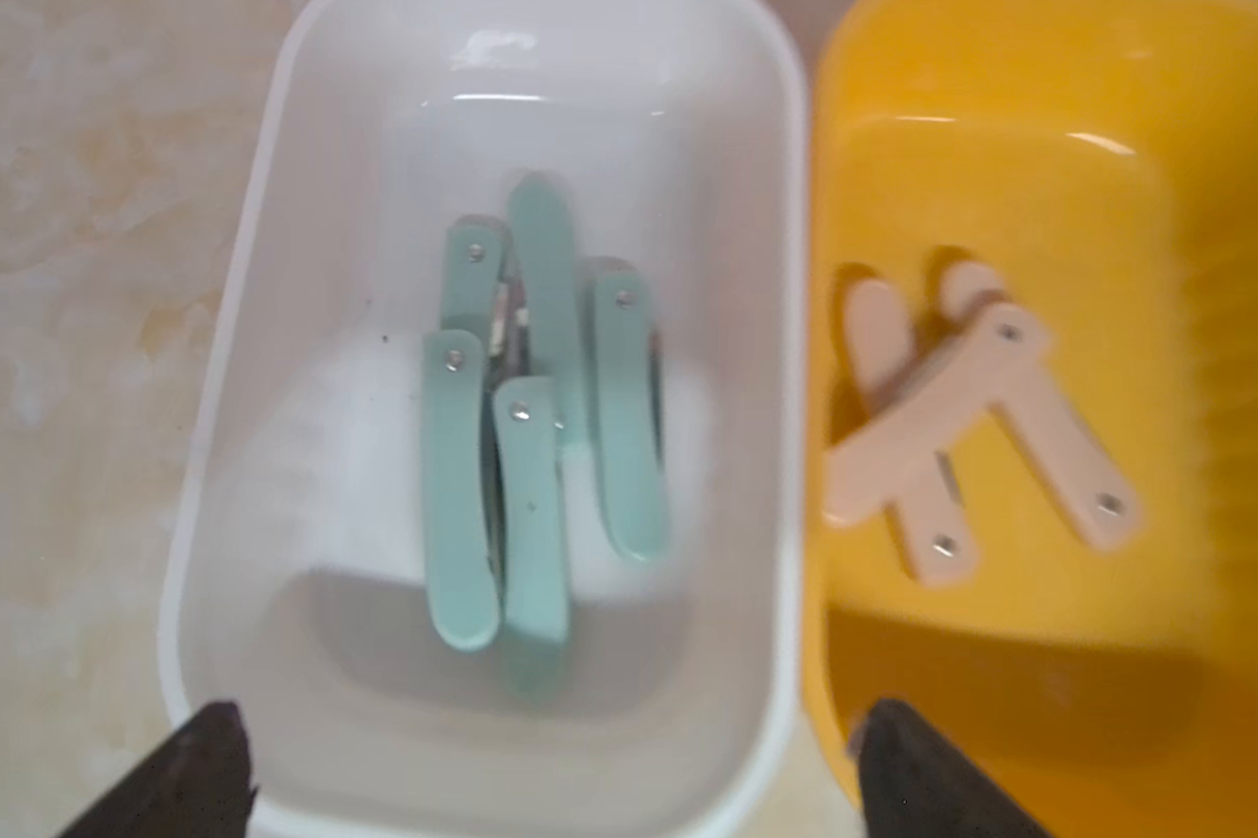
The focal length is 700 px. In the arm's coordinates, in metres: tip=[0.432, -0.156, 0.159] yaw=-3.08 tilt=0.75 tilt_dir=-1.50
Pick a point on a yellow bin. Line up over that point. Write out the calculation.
Yellow bin: at (1226, 694)
Spot straight below the gripper: (550, 636)
Offset right in the image ≈ 0.211 m
Offset up in the image ≈ -0.016 m
Image right, in the arm's axes = (cos(yaw), sin(yaw)) = (cos(-3.08), sin(-3.08)) = (-0.998, -0.062)
Image up, in the arm's axes = (-sin(yaw), cos(yaw)) = (0.062, -0.998)
Move = offset right × image right + offset up × image up = 0.211 × (-0.998, -0.062) + (-0.016) × (0.062, -0.998) = (-0.212, 0.003) m
New position = tip + move = (0.432, -0.156) + (-0.212, 0.003) = (0.220, -0.153) m
Length of the move = √((-0.212)² + 0.003²) = 0.212 m
Lined up to begin with (within 0.02 m)? 0.212 ≥ 0.02, so no
